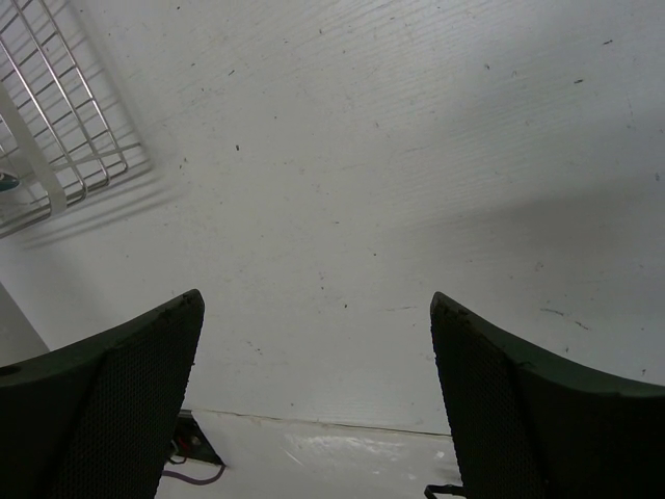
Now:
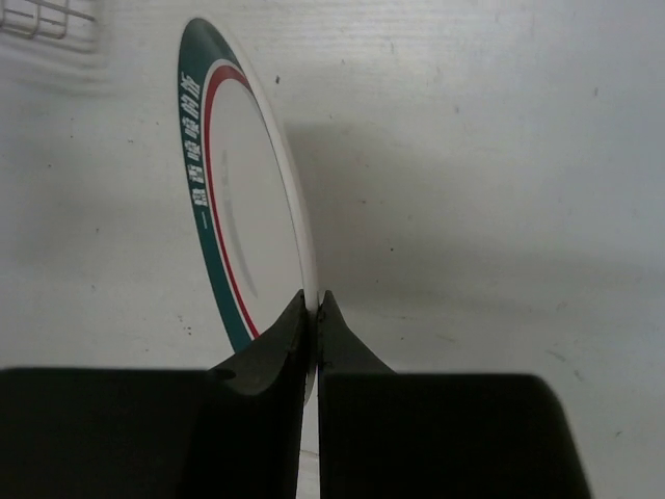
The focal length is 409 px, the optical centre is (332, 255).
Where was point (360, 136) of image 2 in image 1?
[312, 171]
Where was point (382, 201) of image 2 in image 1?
[350, 217]
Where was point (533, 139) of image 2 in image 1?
[450, 128]
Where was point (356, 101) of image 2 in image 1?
[298, 144]
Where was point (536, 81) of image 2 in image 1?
[431, 77]
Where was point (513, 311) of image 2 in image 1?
[496, 281]
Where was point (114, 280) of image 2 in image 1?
hidden
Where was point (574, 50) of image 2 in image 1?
[451, 37]
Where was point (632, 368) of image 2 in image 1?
[631, 308]
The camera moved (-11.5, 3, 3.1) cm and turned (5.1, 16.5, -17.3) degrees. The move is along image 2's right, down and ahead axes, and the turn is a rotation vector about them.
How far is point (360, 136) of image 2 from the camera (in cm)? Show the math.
In image 1: (312, 171)
Lens distortion: small
Corrected for the turn = (312, 171) rotated by (-5.1, -16.5, 17.3) degrees = (214, 185)
Disparity in x = 214 - 360 = -146 px
Pixels from centre = 214 - 332 = -118 px
Depth = (focal length * move right - pixels from centre * move ahead) / disparity = (409 * (-11.5) - (-118) * 3.1) / (-146) = (-4703.5 - (-365.8)) / (-146) = -4337.7 / (-146) = 29.7 cm
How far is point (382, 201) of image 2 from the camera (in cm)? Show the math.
In image 1: (350, 217)
Lens distortion: small
Corrected for the turn = (350, 217) rotated by (-5.1, -16.5, 17.3) degrees = (237, 242)
Disparity in x = 237 - 382 = -145 px
Pixels from centre = 237 - 332 = -95 px
Depth = (focal length * move right - pixels from centre * move ahead) / disparity = (409 * (-11.5) - (-95) * 3.1) / (-145) = (-4703.5 - (-294.5)) / (-145) = -4409 / (-145) = 30.4 cm
